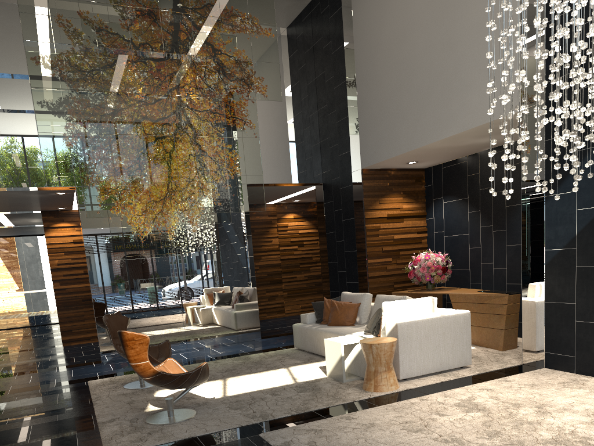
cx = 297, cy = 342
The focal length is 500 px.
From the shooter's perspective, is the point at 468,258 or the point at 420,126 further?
the point at 468,258

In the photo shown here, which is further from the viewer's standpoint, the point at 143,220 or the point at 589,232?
the point at 143,220

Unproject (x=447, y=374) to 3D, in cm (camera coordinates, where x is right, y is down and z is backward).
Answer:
(170, 35, -565)

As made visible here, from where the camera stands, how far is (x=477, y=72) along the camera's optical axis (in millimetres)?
5837

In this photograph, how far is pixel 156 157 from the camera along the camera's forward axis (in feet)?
24.0

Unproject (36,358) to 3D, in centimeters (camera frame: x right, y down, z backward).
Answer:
(-486, 27, -934)

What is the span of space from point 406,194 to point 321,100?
7.83 ft

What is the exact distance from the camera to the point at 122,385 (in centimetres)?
644

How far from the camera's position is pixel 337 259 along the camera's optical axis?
9416mm

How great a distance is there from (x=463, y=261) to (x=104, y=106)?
233 inches

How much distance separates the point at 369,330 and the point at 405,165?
364 centimetres

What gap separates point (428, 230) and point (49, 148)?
6.12m

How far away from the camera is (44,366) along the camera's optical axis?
8.40 meters

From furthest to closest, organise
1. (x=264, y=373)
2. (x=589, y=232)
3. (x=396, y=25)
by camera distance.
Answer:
(x=396, y=25), (x=264, y=373), (x=589, y=232)

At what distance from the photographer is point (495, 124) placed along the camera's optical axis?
594 cm

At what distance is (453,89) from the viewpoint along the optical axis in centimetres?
621

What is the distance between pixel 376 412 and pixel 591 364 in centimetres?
237

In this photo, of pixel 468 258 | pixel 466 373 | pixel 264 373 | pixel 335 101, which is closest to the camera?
pixel 466 373

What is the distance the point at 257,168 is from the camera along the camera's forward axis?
7986mm

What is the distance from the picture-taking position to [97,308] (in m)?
8.08

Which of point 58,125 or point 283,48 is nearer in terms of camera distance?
point 58,125

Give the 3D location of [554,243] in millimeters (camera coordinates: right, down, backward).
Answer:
(2705, -1051, -5247)

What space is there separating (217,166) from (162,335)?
292 centimetres
